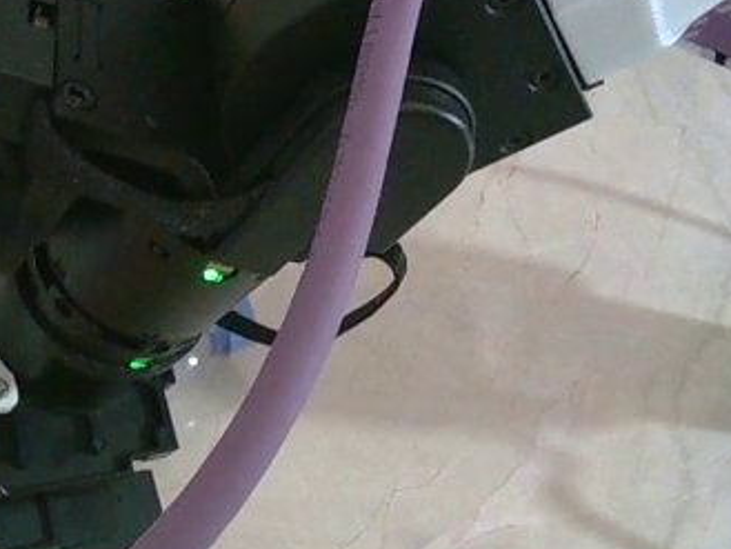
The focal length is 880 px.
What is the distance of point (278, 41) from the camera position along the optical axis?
0.147 metres

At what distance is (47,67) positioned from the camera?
163mm

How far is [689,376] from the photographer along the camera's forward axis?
18.07 inches

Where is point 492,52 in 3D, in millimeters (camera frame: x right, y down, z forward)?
(23, -40, 158)

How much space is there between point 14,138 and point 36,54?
0.68 inches

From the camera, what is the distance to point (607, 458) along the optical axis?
0.422 metres

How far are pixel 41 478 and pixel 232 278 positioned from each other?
0.104 metres

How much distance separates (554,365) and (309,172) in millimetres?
313

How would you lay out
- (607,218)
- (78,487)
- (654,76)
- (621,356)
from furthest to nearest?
(654,76) > (607,218) > (621,356) > (78,487)

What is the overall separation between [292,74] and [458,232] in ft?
1.108

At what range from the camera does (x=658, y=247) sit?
507 millimetres

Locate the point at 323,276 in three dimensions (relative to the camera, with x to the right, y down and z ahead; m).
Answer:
(-0.005, 0.000, 0.109)

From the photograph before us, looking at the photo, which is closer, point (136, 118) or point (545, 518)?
point (136, 118)

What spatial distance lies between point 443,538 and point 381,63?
0.299m

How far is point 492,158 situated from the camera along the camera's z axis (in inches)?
7.10

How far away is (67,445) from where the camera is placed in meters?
0.263

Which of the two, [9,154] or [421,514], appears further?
[421,514]

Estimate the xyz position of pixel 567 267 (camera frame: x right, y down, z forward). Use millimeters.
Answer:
(112, -4, 485)

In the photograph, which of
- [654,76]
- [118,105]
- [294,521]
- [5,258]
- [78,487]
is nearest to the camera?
[118,105]

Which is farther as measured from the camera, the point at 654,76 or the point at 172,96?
the point at 654,76

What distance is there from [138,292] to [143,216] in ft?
0.103

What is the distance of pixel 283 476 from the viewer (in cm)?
38.5

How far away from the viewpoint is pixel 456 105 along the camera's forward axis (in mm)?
155
